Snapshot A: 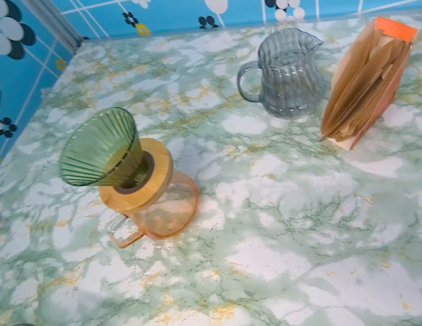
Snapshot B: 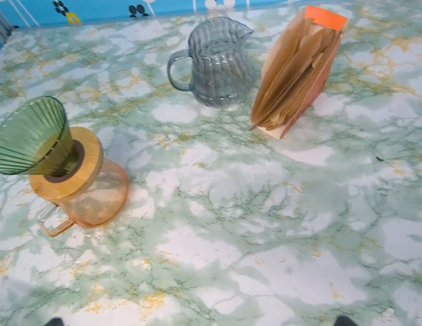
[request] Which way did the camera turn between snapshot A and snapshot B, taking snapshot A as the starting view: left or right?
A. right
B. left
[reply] A.
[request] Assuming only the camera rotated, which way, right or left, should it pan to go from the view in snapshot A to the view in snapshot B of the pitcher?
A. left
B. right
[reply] B.
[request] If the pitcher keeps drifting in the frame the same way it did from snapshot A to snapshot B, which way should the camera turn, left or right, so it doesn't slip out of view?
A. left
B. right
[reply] A.
